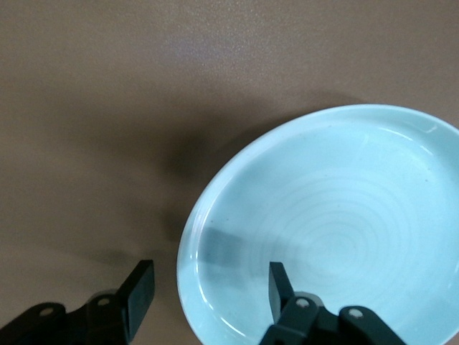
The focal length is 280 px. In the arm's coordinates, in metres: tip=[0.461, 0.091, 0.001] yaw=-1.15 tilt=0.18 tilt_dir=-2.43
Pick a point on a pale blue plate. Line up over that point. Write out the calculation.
Pale blue plate: at (345, 194)
Going straight down, the gripper lands at: (213, 274)
Gap right in the picture ≈ 0.075 m
Gap up in the picture ≈ 0.048 m
Picture right, in the arm's axes = (cos(yaw), sin(yaw)) = (cos(-1.15), sin(-1.15)) = (0.408, -0.913)
Picture up, in the arm's axes = (-sin(yaw), cos(yaw)) = (0.913, 0.408)
Move = gap right × picture right + gap up × picture up = 0.075 × (0.408, -0.913) + 0.048 × (0.913, 0.408) = (0.074, -0.049) m
Goal = tip + move = (0.461, 0.091) + (0.074, -0.049) = (0.535, 0.042) m
Distance to move = √(0.074² + (-0.049)²) = 0.089 m
Lined up already (within 0.02 m)? 0.089 ≥ 0.02, so no
